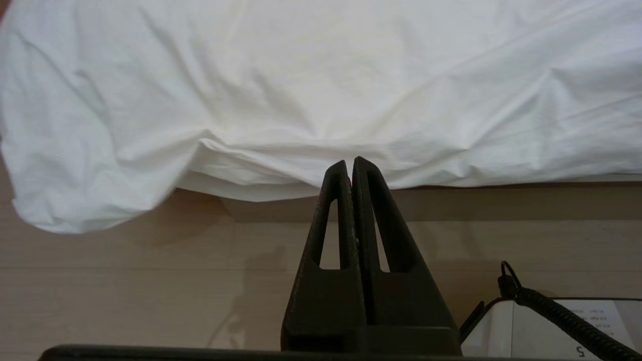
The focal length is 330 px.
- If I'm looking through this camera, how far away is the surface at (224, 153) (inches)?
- I'd estimate 14.4 inches.
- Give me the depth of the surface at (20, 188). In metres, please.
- Maybe 0.405 metres.
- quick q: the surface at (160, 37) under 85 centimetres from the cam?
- yes
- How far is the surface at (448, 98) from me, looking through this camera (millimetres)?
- It's roughly 310 millimetres from the lens.
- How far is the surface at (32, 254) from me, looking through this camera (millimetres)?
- Around 901 millimetres.
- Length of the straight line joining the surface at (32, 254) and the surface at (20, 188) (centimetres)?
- It's about 68.1 centimetres.
